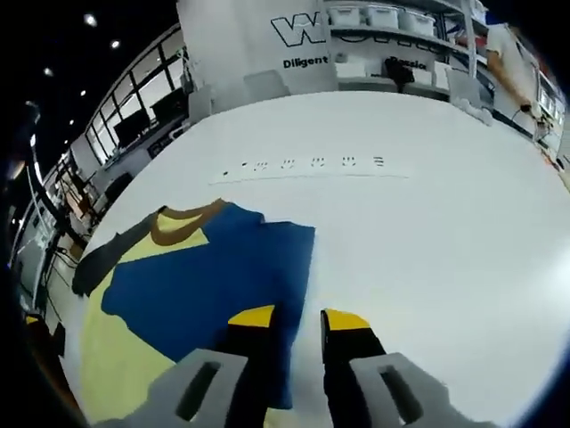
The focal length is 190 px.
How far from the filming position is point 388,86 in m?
1.33

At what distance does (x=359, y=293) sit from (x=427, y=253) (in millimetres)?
71

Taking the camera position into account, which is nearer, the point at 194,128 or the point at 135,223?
the point at 135,223

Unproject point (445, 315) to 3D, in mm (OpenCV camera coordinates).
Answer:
(112, 68, 94)

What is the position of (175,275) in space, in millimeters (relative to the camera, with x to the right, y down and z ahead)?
(-121, 53, 157)

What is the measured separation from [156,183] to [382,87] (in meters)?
2.10

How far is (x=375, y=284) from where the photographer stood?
0.13 m

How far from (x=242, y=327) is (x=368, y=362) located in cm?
5.7

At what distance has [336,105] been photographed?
449mm

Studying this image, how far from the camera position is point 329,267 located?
0.14 metres

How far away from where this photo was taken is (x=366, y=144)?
10.37 inches

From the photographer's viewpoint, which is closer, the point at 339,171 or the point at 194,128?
the point at 339,171

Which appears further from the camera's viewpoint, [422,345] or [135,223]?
[135,223]

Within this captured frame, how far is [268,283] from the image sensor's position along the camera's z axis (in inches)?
5.40

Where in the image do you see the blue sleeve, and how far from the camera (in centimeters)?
(289,245), 15.6 centimeters

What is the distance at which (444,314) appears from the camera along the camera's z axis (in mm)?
95

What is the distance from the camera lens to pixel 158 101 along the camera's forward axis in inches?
82.74

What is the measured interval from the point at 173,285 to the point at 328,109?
50.3 cm
